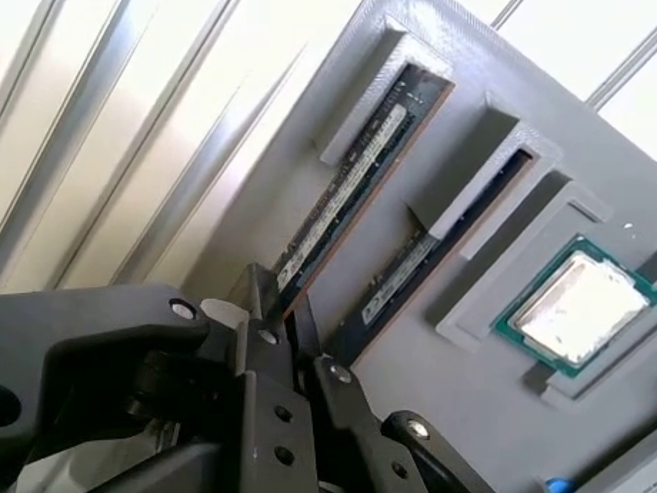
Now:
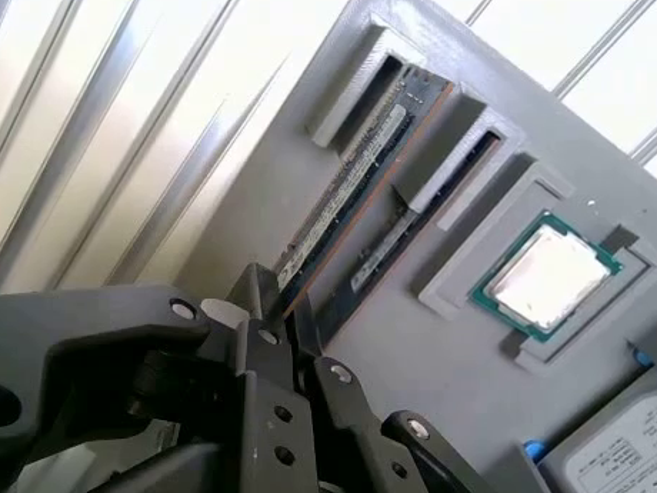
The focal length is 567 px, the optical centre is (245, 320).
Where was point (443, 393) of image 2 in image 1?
[461, 428]
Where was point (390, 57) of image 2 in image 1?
[409, 65]
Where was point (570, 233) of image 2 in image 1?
[606, 260]
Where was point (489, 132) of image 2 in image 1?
[520, 150]
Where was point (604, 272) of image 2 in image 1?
[643, 302]
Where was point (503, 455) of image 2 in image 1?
[525, 492]
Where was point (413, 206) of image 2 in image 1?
[433, 232]
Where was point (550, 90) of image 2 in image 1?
[584, 100]
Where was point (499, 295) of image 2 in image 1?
[525, 326]
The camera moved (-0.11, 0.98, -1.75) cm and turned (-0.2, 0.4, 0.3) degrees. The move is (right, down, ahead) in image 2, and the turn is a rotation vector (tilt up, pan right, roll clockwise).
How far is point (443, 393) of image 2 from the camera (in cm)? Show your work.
In image 1: (461, 428)
Lens distortion: small
Corrected for the turn = (461, 428) rotated by (0.2, -0.4, -0.3) degrees = (457, 425)
Disparity in y = 425 − 393 = 32 px
Pixels from centre = 425 − 320 = 105 px
Depth = (focal length × move down − pixels from centre × move ahead) ÷ disparity = (567 × 0.98 − 105 × (-1.75)) ÷ 32 = (555.66 − (-183.75)) ÷ 32 = 739.41 ÷ 32 = 23.1 cm
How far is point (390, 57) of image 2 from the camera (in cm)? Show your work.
In image 1: (409, 65)
Lens distortion: small
Corrected for the turn = (409, 65) rotated by (0.2, -0.4, -0.3) degrees = (404, 62)
Disparity in x = 404 − 390 = 14 px
Pixels from centre = 404 − 245 = 159 px
Depth = (focal length × move right − pixels from centre × move ahead) ÷ disparity = (567 × (-0.11) − 159 × (-1.75)) ÷ 14 = (-62.37 − (-278.25)) ÷ 14 = 215.88 ÷ 14 = 15.4 cm
